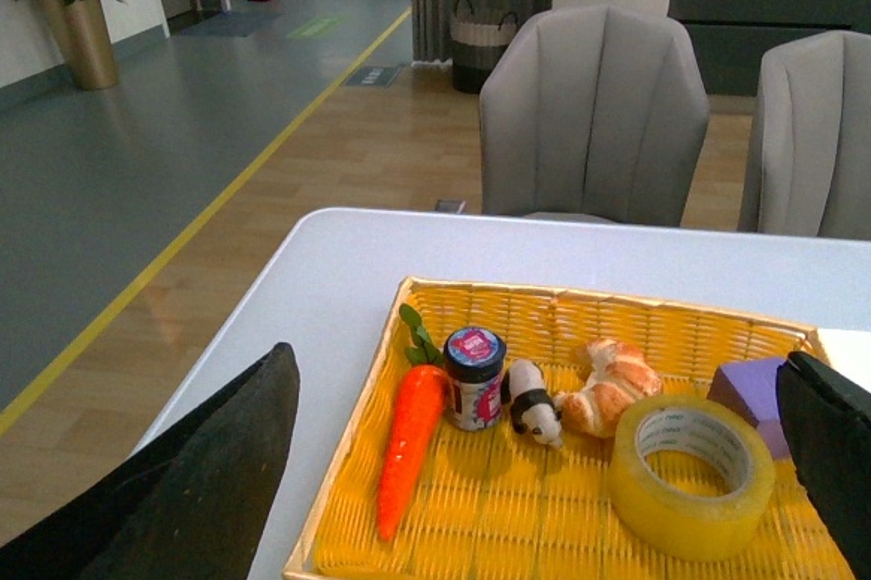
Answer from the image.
For alignment with the tape, how should the TCP move across and up or down in its own frame?
Answer: Right 0.122 metres; down 0.289 metres
gripper pushed 0.08 metres where it points... still short of the tape? Yes or no?
Answer: Yes
